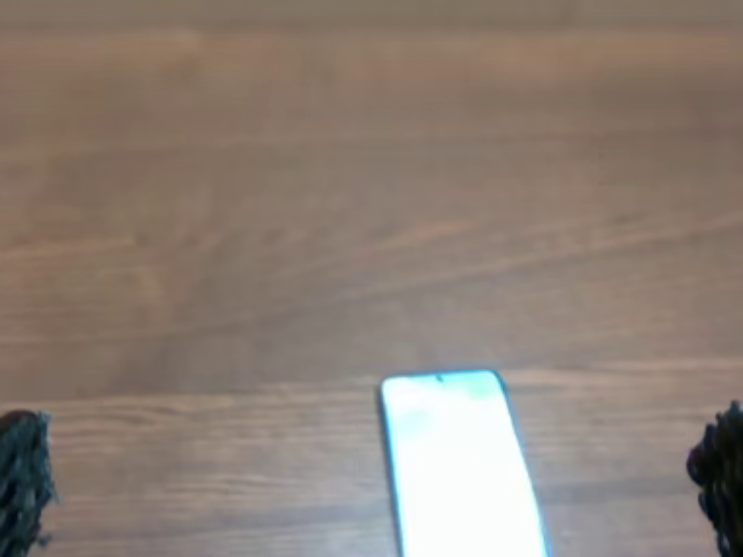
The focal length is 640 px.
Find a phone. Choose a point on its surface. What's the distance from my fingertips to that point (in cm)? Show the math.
Where the fingertips would meet: pixel (349, 446), depth ~ 9.5 cm
Phone: pixel (468, 514), depth ~ 34.2 cm
Forward = object depth - fingertip depth = 34.2 - 9.5 = 24.7 cm
Right of the fingertips ~ 6.2 cm
Down from the fingertips ~ 12.5 cm
Straight-line distance = sqrt(forward**2 + right**2 + down**2) = sqrt(24.7**2 + 6.2**2 + 12.5**2) = 28.4 cm
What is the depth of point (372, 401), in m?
0.381
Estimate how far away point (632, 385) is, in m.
0.398
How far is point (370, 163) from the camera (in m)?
0.503
